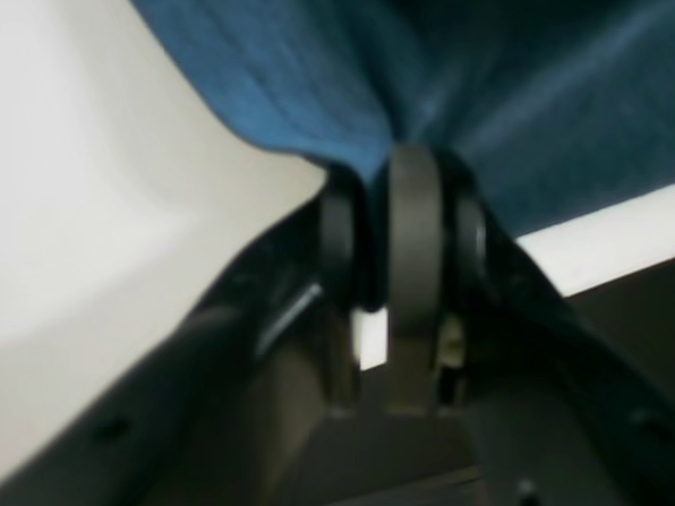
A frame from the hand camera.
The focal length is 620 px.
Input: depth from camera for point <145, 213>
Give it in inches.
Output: 5.3
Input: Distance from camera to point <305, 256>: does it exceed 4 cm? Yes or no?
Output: yes
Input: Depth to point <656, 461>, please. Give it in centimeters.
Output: 5.5
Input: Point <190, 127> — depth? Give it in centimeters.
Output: 12.4
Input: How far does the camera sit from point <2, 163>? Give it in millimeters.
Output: 135
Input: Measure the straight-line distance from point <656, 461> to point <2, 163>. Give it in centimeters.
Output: 13.3
